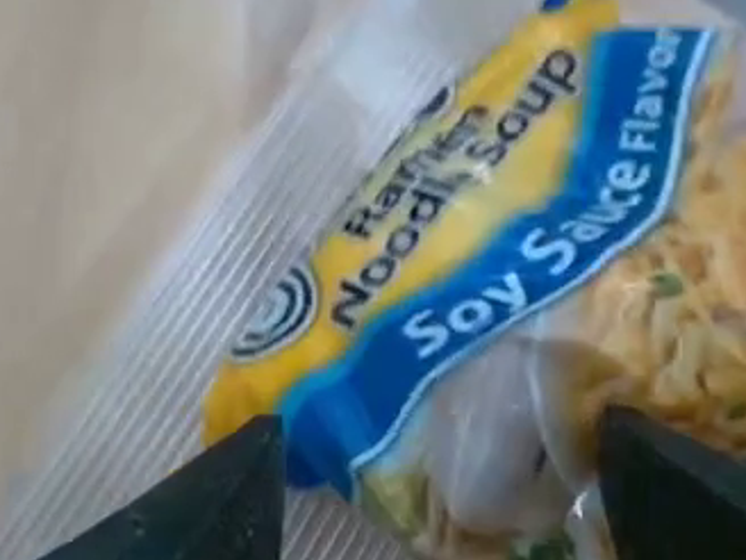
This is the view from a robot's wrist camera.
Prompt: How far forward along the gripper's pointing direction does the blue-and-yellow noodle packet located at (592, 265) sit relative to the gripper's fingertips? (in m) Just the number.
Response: 0.008

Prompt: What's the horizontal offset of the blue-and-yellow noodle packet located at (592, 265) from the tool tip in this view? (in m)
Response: 0.023 right

